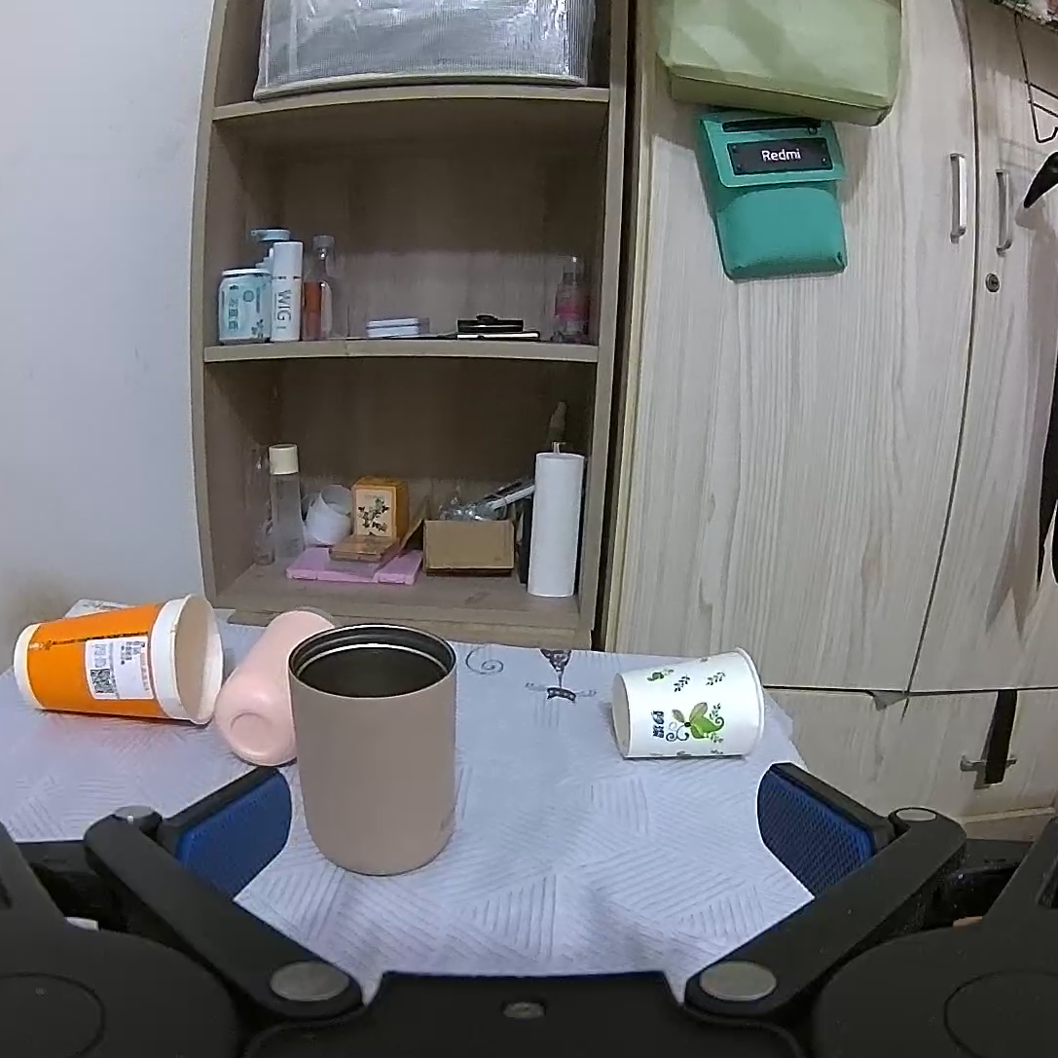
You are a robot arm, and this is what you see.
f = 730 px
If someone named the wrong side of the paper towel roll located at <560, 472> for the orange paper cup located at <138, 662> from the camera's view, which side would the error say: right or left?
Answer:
right
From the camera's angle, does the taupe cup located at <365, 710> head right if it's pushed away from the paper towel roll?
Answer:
no
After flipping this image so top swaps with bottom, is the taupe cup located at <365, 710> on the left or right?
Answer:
left
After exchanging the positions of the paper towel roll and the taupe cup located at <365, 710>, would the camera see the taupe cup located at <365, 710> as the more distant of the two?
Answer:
yes
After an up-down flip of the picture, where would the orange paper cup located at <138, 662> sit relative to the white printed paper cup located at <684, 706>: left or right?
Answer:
left
